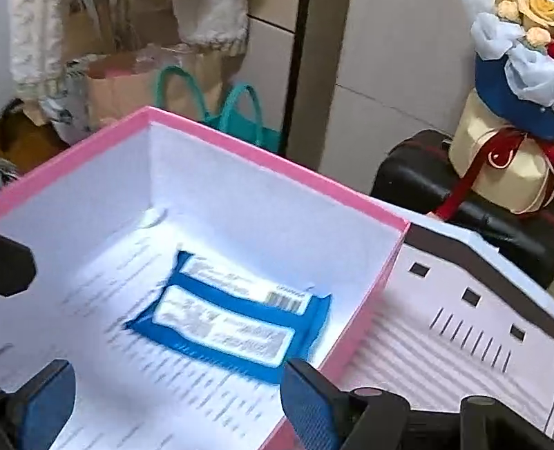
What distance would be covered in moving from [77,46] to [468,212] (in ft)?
3.800

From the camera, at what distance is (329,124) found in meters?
1.128

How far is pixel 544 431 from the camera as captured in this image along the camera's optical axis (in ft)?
1.100

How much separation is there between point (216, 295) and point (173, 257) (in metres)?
0.048

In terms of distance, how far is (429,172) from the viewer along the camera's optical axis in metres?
0.828

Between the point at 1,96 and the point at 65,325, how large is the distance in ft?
4.747

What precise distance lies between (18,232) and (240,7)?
1047mm

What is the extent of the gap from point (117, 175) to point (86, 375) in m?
0.145

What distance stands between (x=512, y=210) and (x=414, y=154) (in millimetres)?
199

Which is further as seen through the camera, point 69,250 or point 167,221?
point 167,221

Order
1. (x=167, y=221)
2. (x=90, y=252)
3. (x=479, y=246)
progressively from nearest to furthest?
(x=90, y=252) < (x=167, y=221) < (x=479, y=246)

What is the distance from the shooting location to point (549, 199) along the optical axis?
0.735 metres

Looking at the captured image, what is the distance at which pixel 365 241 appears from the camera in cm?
31.9

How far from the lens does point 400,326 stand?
15.36 inches

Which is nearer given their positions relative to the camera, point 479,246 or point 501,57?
point 479,246

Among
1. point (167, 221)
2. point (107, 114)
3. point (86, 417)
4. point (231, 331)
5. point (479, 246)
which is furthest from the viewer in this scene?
point (107, 114)

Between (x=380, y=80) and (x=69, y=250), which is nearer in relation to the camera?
(x=69, y=250)

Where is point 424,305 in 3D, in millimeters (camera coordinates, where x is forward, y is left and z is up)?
(416, -125, -65)

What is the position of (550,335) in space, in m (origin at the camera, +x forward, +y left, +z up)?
(0.421, -0.258, -0.095)

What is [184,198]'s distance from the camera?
0.392m

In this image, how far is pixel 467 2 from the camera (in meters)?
0.609

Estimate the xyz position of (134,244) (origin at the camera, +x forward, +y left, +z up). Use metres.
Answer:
(0.399, 0.113, -0.015)

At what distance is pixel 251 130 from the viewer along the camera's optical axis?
1.148 m
